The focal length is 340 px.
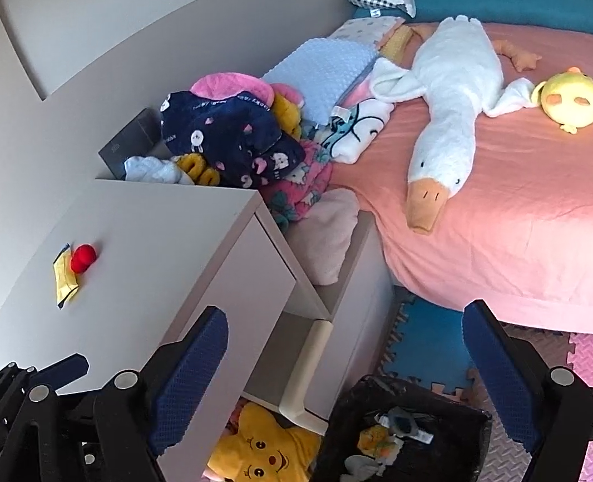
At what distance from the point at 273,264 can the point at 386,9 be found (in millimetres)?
1529

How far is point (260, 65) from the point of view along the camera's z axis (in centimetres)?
105.0

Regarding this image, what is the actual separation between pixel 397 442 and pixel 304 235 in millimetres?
586

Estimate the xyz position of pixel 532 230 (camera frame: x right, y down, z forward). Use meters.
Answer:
(0.477, -0.014, 0.578)

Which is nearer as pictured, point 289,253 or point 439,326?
point 289,253

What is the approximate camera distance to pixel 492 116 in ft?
2.429

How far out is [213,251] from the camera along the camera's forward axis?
0.363 m

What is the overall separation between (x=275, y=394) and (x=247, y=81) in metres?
0.649

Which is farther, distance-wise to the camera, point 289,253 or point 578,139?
point 578,139

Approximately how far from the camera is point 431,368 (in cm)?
88.0

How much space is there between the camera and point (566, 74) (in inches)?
23.67

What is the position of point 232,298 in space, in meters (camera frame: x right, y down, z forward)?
(-0.076, 0.068, 0.397)

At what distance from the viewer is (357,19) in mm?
1367

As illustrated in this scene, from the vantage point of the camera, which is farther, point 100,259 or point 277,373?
point 277,373

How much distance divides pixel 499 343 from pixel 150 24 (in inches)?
36.54

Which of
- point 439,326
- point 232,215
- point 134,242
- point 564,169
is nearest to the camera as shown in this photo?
point 232,215

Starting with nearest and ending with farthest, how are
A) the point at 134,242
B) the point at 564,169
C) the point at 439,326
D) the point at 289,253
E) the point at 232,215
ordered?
1. the point at 232,215
2. the point at 134,242
3. the point at 289,253
4. the point at 564,169
5. the point at 439,326

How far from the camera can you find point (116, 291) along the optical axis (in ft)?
1.251

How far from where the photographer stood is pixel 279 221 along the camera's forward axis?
71.9 cm

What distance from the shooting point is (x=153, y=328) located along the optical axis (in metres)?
0.325

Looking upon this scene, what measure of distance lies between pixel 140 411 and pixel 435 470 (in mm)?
876

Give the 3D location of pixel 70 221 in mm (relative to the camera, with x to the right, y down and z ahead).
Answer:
(-459, -30, 578)

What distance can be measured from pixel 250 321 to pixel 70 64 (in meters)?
0.650
